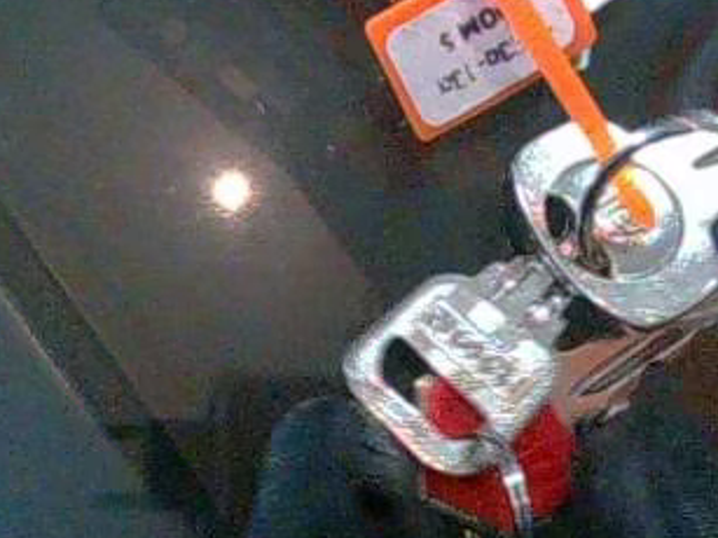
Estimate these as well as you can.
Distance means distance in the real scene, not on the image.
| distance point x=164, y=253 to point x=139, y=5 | 3 centimeters. |
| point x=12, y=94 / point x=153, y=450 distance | 5 centimeters. |
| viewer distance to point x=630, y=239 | 10 centimeters. |
